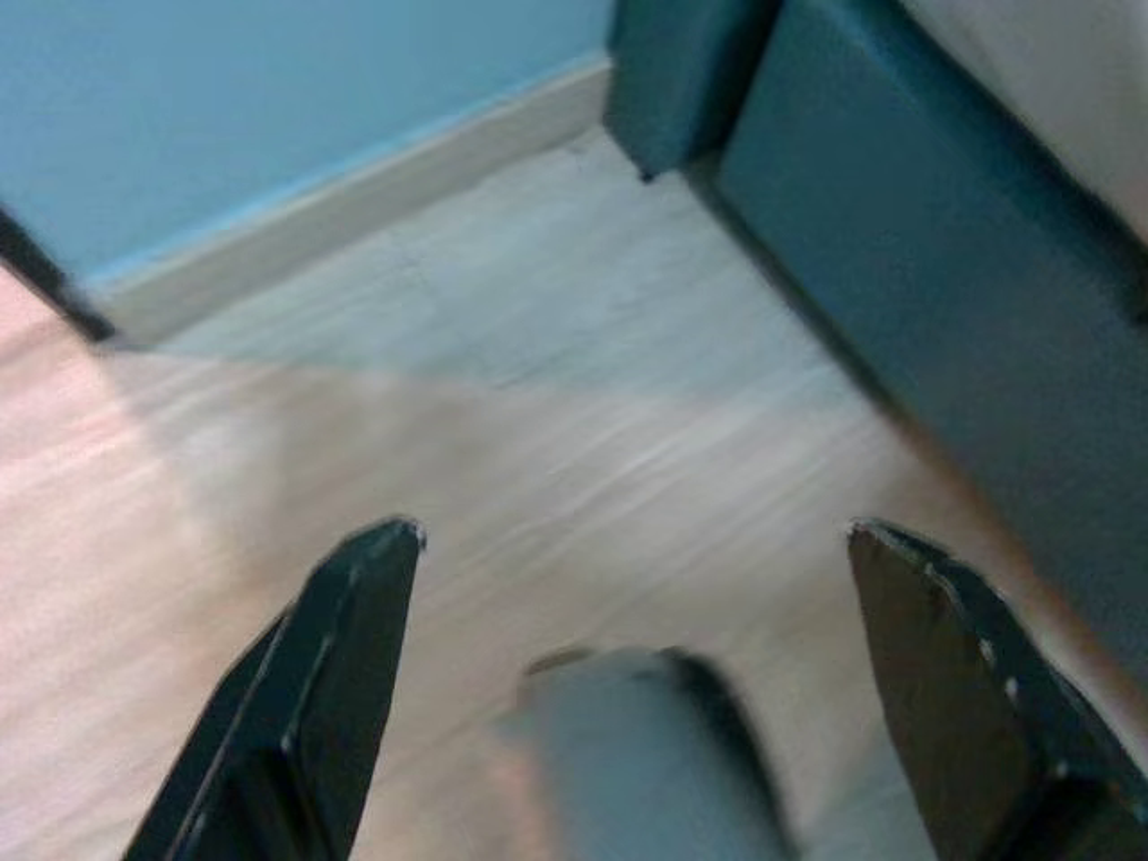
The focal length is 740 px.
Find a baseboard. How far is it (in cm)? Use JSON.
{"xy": [241, 260], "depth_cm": 53.7}
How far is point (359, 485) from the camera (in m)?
0.52
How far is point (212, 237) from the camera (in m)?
0.51
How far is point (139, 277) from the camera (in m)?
0.49
